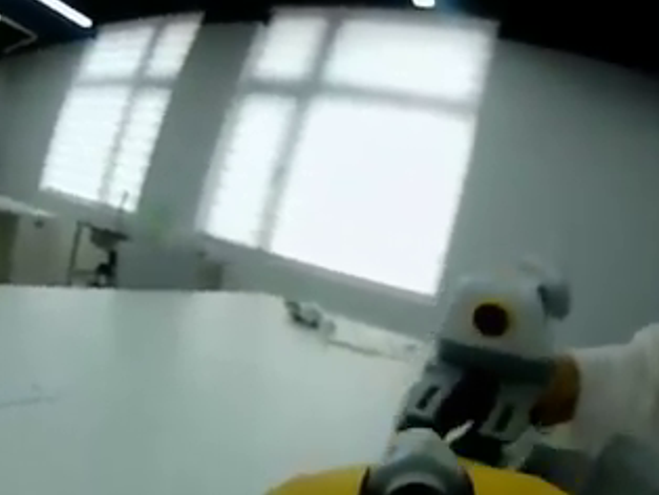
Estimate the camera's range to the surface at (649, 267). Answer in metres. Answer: It's roughly 1.963m from the lens.
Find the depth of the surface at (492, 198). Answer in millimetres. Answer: It's roughly 2323mm from the lens.
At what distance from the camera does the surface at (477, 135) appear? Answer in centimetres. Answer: Close to 238.2cm.
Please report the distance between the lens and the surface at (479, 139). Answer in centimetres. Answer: Estimated at 237.6cm.
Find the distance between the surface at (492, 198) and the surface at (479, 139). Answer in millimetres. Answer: roughly 355mm
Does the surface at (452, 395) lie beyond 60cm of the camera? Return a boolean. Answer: False
